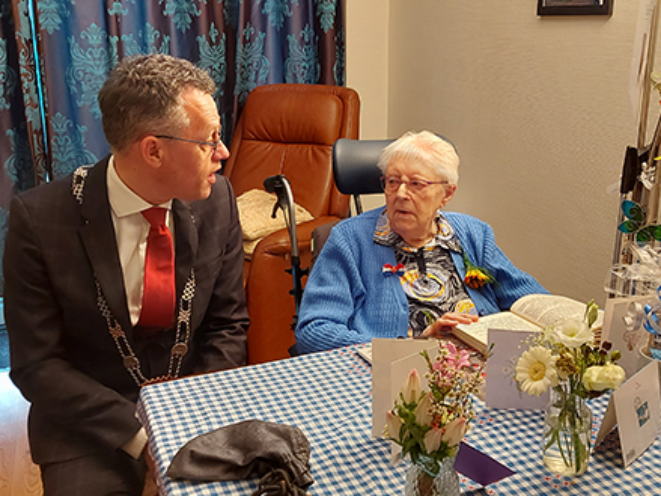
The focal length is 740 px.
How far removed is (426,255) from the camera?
204 cm

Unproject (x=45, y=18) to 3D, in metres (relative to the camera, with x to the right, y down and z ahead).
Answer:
(-1.27, -1.03, 3.32)

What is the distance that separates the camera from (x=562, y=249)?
8.39 feet

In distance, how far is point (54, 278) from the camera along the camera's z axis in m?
1.65

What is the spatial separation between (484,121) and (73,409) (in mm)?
1945

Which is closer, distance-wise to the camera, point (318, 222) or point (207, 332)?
point (207, 332)

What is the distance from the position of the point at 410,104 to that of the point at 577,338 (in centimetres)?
264

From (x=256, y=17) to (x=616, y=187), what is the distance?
233cm

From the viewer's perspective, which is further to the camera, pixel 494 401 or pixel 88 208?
pixel 88 208

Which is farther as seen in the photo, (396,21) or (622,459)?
(396,21)

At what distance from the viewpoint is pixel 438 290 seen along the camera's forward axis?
201cm

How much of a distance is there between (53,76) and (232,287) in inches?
77.6

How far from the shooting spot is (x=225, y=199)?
1919mm

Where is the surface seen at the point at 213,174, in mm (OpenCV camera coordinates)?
(-280, -176, 1775)

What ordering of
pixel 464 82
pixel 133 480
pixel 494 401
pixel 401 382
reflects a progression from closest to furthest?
pixel 401 382, pixel 494 401, pixel 133 480, pixel 464 82

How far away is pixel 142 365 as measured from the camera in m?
1.80

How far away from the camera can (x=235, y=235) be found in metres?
1.95

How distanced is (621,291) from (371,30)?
103 inches

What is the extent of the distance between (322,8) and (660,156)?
97.2 inches

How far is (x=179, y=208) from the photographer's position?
181cm

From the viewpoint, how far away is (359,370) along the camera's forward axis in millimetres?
1484

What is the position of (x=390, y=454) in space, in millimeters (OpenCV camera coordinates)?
(95, 324, 1182)

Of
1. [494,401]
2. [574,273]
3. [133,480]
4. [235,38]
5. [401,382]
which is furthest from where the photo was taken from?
[235,38]
